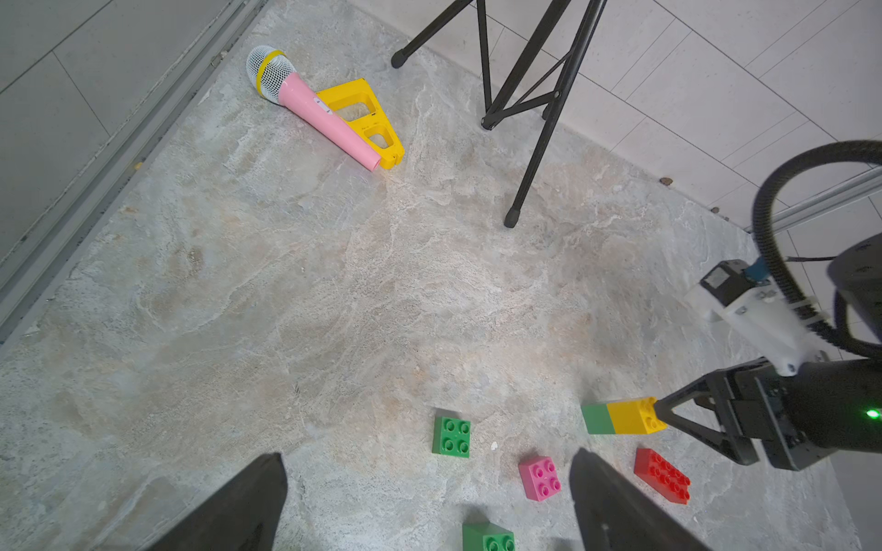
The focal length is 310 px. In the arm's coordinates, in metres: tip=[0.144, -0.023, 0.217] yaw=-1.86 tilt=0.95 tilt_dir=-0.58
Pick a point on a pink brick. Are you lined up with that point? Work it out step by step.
Pink brick: at (537, 469)
Spot straight below the gripper: (339, 447)
Offset right in the picture ≈ 0.196 m
Offset up in the picture ≈ -0.020 m
Picture right, in the arm's axes = (cos(yaw), sin(yaw)) = (cos(-1.86), sin(-1.86)) = (-0.285, -0.958)
Picture up, in the arm's axes = (-sin(yaw), cos(yaw)) = (0.958, -0.285)
Move = offset right × picture right + offset up × picture up = 0.196 × (-0.285, -0.958) + (-0.020) × (0.958, -0.285) = (-0.075, -0.182) m
Goal = tip + move = (0.144, -0.023) + (-0.075, -0.182) = (0.069, -0.205) m
Length of the move = √((-0.075)² + (-0.182)²) = 0.197 m
Lined up (within 0.02 m)? 0.197 ≥ 0.02, so no
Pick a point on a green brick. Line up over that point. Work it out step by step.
Green brick: at (451, 442)
Spot straight below the gripper: (339, 447)
Offset right in the picture ≈ 0.101 m
Offset up in the picture ≈ 0.003 m
Picture right, in the arm's axes = (cos(yaw), sin(yaw)) = (cos(-1.86), sin(-1.86)) = (-0.285, -0.958)
Picture up, in the arm's axes = (-sin(yaw), cos(yaw)) = (0.958, -0.285)
Move = offset right × picture right + offset up × picture up = 0.101 × (-0.285, -0.958) + 0.003 × (0.958, -0.285) = (-0.026, -0.098) m
Goal = tip + move = (0.144, -0.023) + (-0.026, -0.098) = (0.118, -0.121) m
Length of the move = √((-0.026)² + (-0.098)²) = 0.101 m
Lined up already (within 0.02 m)? 0.101 ≥ 0.02, so no
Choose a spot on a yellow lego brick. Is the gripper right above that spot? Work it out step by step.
Yellow lego brick: at (632, 414)
Spot straight below the gripper: (339, 447)
Offset right in the picture ≈ 0.308 m
Offset up in the picture ≈ 0.029 m
Picture right, in the arm's axes = (cos(yaw), sin(yaw)) = (cos(-1.86), sin(-1.86)) = (-0.285, -0.958)
Picture up, in the arm's axes = (-sin(yaw), cos(yaw)) = (0.958, -0.285)
Move = offset right × picture right + offset up × picture up = 0.308 × (-0.285, -0.958) + 0.029 × (0.958, -0.285) = (-0.060, -0.303) m
Goal = tip + move = (0.144, -0.023) + (-0.060, -0.303) = (0.084, -0.326) m
Length of the move = √((-0.060)² + (-0.303)²) = 0.309 m
Lined up (within 0.02 m)? 0.309 ≥ 0.02, so no
